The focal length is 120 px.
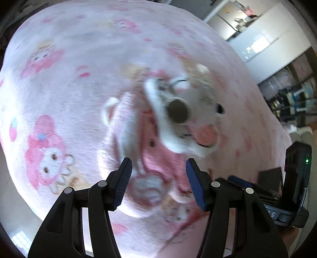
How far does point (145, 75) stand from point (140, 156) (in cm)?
13.4

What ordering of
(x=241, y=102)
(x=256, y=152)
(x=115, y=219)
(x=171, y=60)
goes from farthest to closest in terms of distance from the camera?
1. (x=241, y=102)
2. (x=256, y=152)
3. (x=171, y=60)
4. (x=115, y=219)

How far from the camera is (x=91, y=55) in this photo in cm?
15.2

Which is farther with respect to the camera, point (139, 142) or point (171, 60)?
point (171, 60)

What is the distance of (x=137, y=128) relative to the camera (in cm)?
14.4

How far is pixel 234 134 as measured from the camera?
27.9cm

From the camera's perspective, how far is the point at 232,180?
0.187 m

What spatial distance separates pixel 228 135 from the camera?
10.17 inches

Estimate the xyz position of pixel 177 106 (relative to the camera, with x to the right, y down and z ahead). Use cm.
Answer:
(2.9, -3.4, 17.6)

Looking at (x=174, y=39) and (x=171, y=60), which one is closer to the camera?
(x=171, y=60)

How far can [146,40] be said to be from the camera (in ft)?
0.747

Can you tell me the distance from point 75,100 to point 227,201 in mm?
178

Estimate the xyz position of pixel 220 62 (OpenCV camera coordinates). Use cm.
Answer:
(27.4, -29.4, 42.5)

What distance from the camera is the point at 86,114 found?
12.7 cm

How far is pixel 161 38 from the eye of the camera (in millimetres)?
260

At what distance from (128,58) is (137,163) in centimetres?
17.5

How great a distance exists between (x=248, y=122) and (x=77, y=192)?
497mm
